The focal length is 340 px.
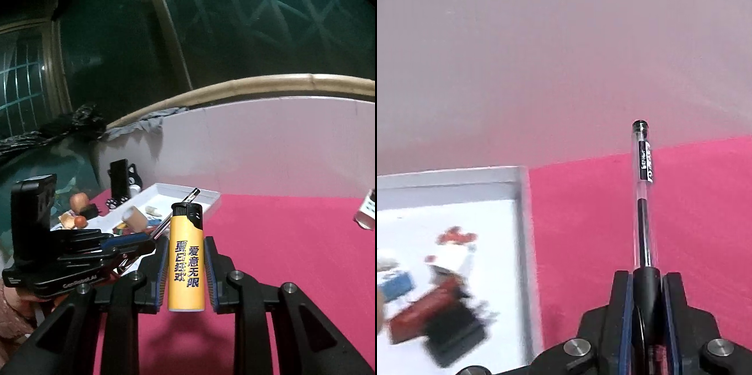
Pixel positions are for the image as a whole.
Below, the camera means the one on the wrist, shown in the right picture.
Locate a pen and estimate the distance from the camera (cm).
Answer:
(643, 194), 14.3 cm

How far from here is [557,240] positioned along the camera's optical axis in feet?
1.084

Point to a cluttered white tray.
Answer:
[521, 260]

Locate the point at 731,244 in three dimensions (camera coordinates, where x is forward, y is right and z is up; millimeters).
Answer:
(306, 165, -57)

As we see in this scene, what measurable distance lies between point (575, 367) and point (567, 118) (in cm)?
38.1

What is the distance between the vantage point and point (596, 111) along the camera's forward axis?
0.437 m

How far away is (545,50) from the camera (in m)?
0.380

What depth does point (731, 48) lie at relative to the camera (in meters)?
0.438

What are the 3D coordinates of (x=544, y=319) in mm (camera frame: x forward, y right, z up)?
(252, -19, -101)

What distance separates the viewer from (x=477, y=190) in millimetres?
379

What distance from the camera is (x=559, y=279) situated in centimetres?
28.7

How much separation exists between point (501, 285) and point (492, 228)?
79 mm

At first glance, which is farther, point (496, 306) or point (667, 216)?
point (667, 216)

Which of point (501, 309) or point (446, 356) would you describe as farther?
point (501, 309)

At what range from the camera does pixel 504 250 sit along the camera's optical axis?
1.043 feet

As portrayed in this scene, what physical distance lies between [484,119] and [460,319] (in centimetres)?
24.9

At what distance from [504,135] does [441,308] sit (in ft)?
0.800

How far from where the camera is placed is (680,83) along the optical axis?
1.466ft

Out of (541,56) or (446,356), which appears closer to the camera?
(446,356)
